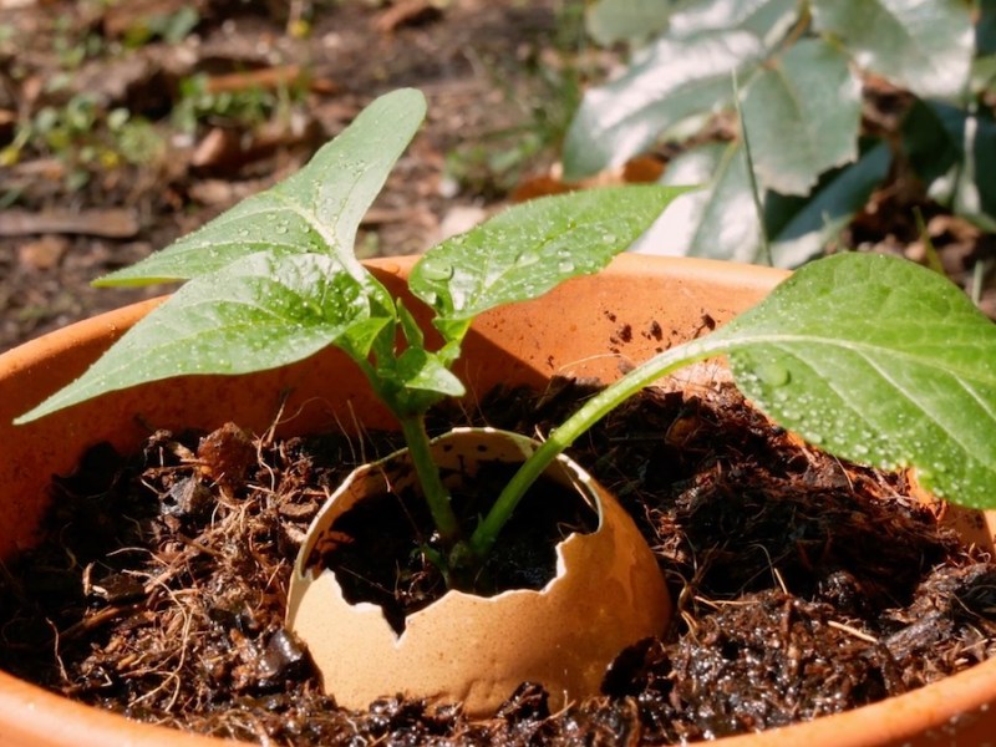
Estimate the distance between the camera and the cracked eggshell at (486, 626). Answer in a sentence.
The estimated depth of the cracked eggshell at (486, 626) from the camera is 23.9 cm.
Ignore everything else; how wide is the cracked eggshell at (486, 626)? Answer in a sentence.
The physical width of the cracked eggshell at (486, 626) comes out to 4.5 cm.
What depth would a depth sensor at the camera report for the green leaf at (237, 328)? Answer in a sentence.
Looking through the camera, the green leaf at (237, 328) is about 23.4 cm away.
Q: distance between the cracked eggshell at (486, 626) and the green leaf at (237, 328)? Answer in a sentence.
The distance from the cracked eggshell at (486, 626) to the green leaf at (237, 328) is 4.6 cm.
